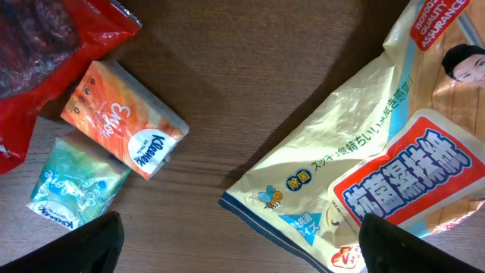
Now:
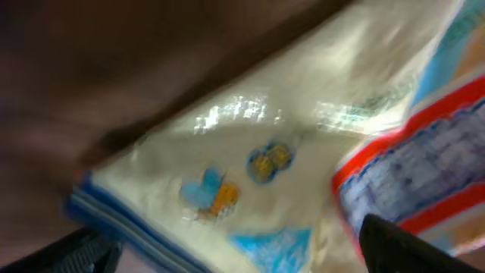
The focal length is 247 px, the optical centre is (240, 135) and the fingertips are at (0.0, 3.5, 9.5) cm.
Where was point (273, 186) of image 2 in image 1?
[299, 192]
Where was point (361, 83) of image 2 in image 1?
[341, 132]
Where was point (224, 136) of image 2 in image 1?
[276, 169]
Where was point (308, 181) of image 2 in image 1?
[319, 189]
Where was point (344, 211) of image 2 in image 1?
[346, 206]
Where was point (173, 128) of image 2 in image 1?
[254, 168]
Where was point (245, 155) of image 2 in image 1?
[285, 177]
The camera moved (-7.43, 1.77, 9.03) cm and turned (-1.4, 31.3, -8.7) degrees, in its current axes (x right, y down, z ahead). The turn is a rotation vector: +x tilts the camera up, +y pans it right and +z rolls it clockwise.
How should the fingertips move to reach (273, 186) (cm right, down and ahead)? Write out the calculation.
In image 1: (299, 192)
Lens distortion: small
Without the rotation = (299, 192) rotated by (1.4, -31.3, 8.7) degrees = (152, 185)
Disparity in x = 152 − 273 = -121 px
Pixels from centre = 152 − 240 = -88 px
Depth = (focal length × move right − pixels from centre × move ahead) ÷ disparity = (247 × (-7.43) − (-88) × 9.03) ÷ (-121) = (-1835.21 − (-794.64)) ÷ (-121) = -1040.57 ÷ (-121) = 8.6 cm
Right of the camera = (x − centre x) × depth ÷ focal length = (273 − 240) × 8.6 ÷ 247 = 1.1 cm
Down from the camera = (y − centre y) × depth ÷ focal length = (186 − 135) × 8.6 ÷ 247 = 1.8 cm
From the fingertips = (right, down, depth) − fingertips = (1.1, 1.8, 8.6) − (0.0, 3.5, 9.5) = (1.1, -1.7, -0.9) cm
Is that point where the fingertips would close? no
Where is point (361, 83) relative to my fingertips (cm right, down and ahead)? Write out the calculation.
In image 1: (341, 132)
Lens distortion: small
Without the rotation = (341, 132) rotated by (1.4, -31.3, 8.7) degrees = (201, 131)
Disparity in x = 201 − 361 = -160 px
Pixels from centre = 201 − 240 = -39 px
Depth = (focal length × move right − pixels from centre × move ahead) ÷ disparity = (247 × (-7.43) − (-39) × 9.03) ÷ (-160) = (-1835.21 − (-352.17)) ÷ (-160) = -1483.04 ÷ (-160) = 9.3 cm
Right of the camera = (x − centre x) × depth ÷ focal length = (361 − 240) × 9.3 ÷ 247 = 4.6 cm
Down from the camera = (y − centre y) × depth ÷ focal length = (83 − 135) × 9.3 ÷ 247 = -2.0 cm
From the fingertips = (right, down, depth) − fingertips = (4.6, -2.0, 9.3) − (0.0, 3.5, 9.5) = (4.6, -5.5, -0.2) cm
Is that point where the fingertips would close? no
